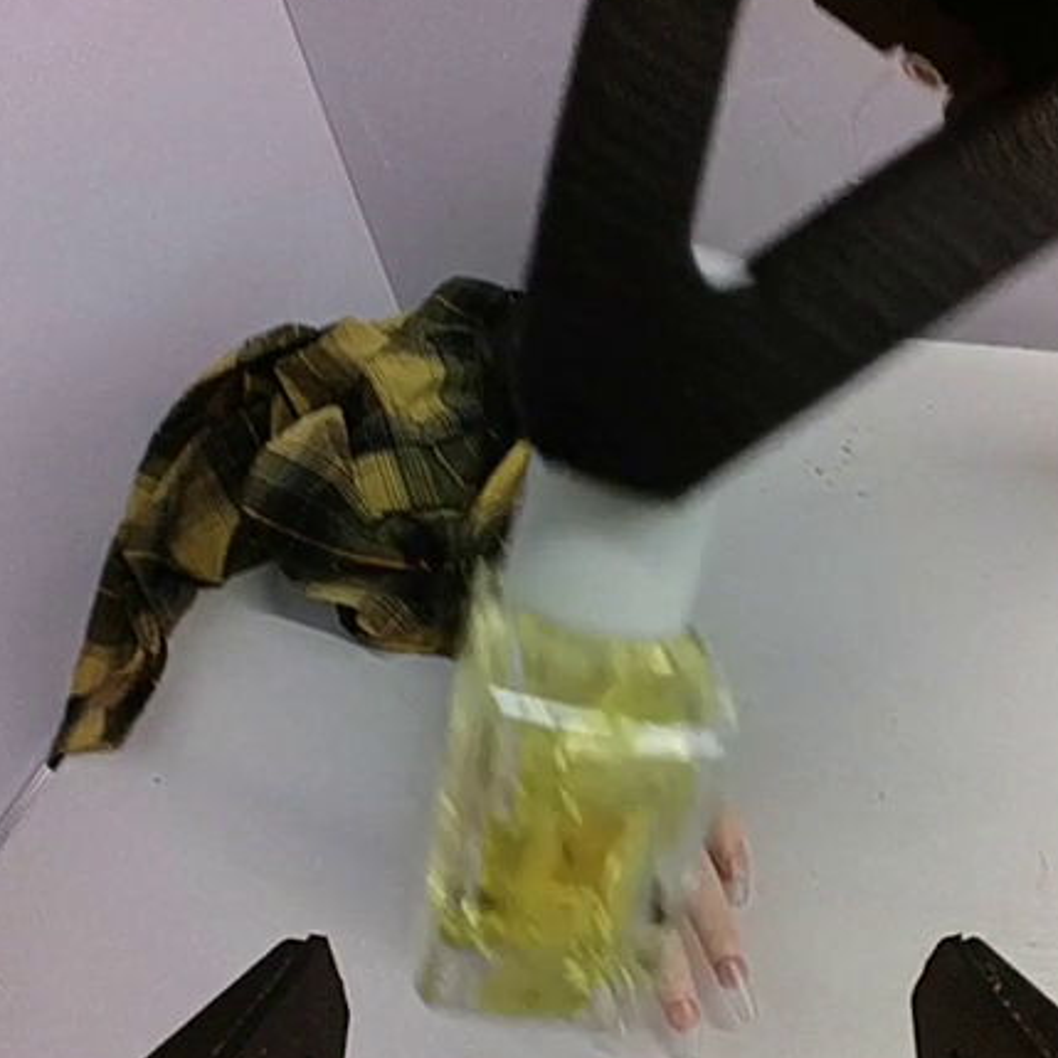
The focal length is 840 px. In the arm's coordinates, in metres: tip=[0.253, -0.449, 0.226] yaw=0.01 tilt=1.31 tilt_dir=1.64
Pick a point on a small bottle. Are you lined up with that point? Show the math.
Small bottle: pixel (593, 711)
Going straight down, the gripper lands at: (641, 985)
Error right in the picture ≈ 0.008 m, after correcting for the viewing angle (in raw pixels, the point is left of the landing spot)
Error up in the picture ≈ 0.004 m
Picture right, in the arm's axes = (cos(yaw), sin(yaw)) = (cos(0.01), sin(0.01)) = (1.000, 0.010)
Picture up, in the arm's axes = (-sin(yaw), cos(yaw)) = (-0.010, 1.000)
Move = error right · picture right + error up · picture up = 0.008 · (1.000, 0.010) + 0.004 · (-0.010, 1.000) = (0.008, 0.004) m
New position = tip + move = (0.253, -0.449) + (0.008, 0.004) = (0.261, -0.445) m
Length of the move = √(0.008² + 0.004²) = 0.009 m
Lined up (within 0.02 m)? 0.009 < 0.02, so yes
